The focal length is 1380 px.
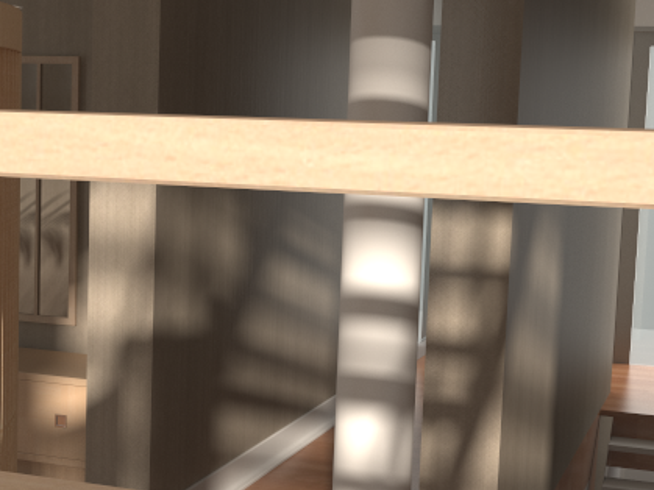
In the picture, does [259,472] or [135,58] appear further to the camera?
[259,472]

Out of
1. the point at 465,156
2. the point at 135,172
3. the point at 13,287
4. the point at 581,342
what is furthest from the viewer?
the point at 581,342

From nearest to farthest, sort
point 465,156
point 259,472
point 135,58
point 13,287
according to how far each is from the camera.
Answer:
point 465,156, point 13,287, point 135,58, point 259,472

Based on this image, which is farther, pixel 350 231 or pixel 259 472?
pixel 259 472

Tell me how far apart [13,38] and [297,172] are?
3.57ft

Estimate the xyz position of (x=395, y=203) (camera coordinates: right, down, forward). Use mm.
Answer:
(166, -101, 3417)

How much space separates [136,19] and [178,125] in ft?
13.6

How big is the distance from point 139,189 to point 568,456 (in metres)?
2.56

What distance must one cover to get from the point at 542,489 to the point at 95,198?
2097 millimetres

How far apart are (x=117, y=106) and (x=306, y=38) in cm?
164

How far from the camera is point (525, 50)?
4.35 meters

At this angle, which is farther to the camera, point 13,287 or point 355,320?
point 355,320

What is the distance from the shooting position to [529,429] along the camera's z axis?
5010mm

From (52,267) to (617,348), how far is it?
4.25m

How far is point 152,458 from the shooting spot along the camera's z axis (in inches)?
188

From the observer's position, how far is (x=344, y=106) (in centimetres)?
677

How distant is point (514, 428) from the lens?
4658mm

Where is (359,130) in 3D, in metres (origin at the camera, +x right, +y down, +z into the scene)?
(0.01, -0.05, 0.58)

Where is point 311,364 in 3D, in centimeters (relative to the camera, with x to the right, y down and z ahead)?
(-8, 56, 652)

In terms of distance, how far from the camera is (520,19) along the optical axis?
14.0 ft

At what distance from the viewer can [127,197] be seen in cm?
470

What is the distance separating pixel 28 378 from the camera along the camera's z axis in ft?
17.9

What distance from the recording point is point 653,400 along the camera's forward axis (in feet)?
25.6
